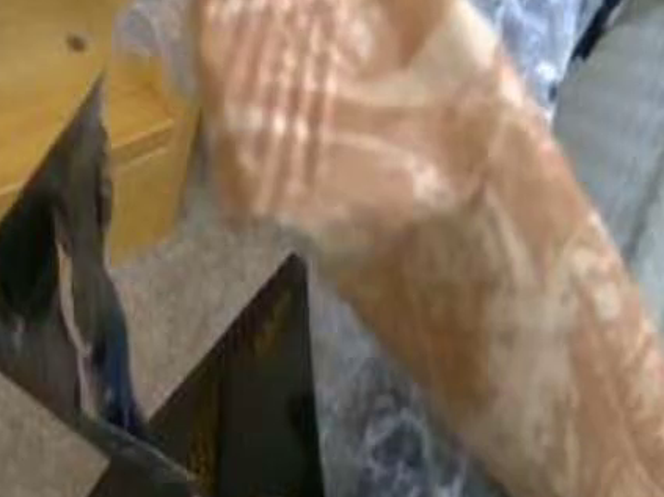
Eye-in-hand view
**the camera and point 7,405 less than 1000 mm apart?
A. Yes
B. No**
A.

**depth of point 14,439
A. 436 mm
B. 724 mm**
A.

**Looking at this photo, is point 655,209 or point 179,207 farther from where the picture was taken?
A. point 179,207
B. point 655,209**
A.

